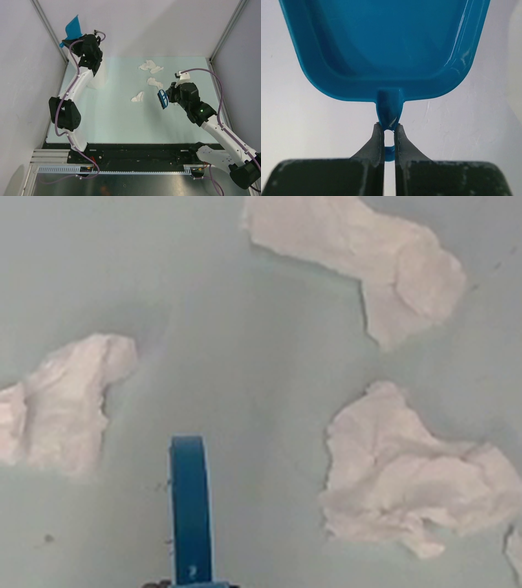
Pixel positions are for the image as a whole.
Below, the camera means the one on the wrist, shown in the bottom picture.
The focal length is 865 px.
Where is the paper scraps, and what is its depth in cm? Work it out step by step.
Location: (412, 476)
Endpoints: (327, 436), (478, 531)
Size in pixels = sqrt((478 - 327)^2 + (531 - 436)^2) = 178 px
Physical size: about 7.8 cm
Depth = focal length * physical size / size in pixels = 865 * 7.8 / 178 = 37.9 cm
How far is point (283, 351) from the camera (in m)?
0.41
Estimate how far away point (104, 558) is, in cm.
39.7
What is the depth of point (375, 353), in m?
0.40
